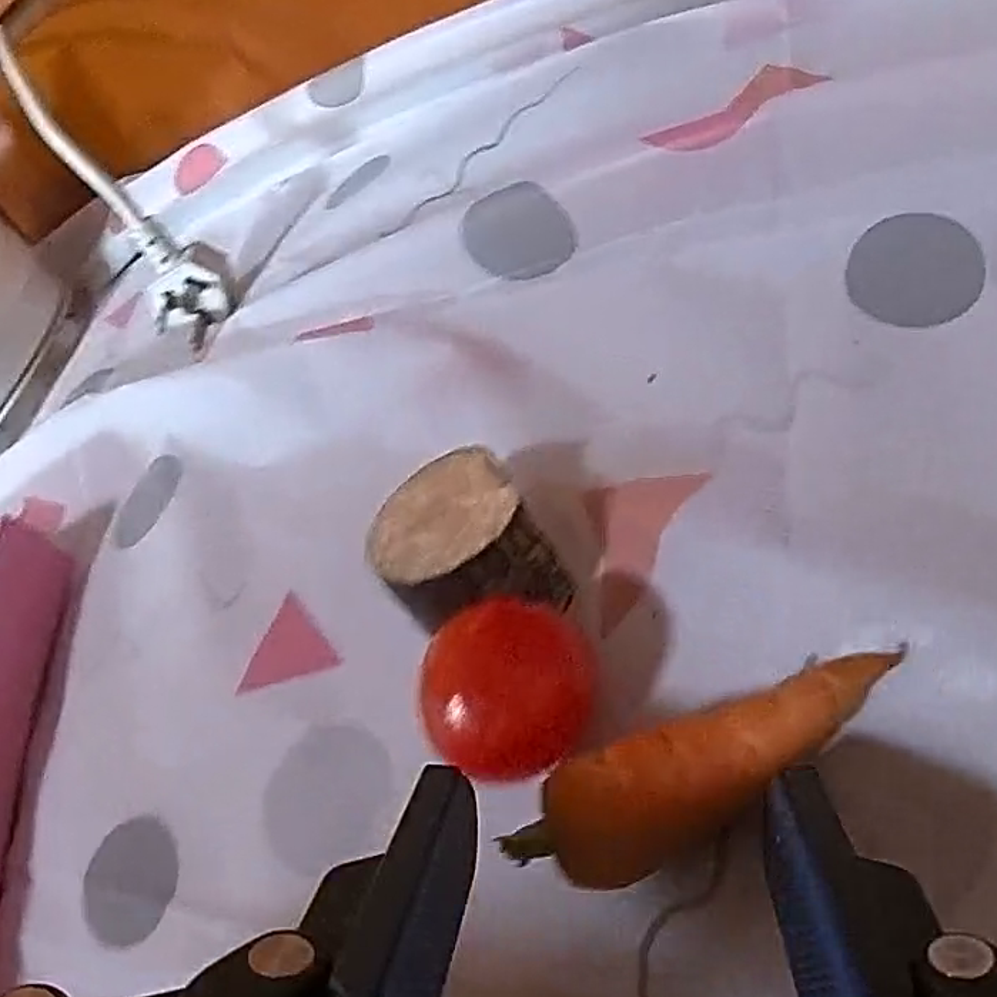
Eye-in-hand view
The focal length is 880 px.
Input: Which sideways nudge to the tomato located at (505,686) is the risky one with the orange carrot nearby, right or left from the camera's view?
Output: Right
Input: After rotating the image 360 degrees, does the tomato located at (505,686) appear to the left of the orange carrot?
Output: Yes
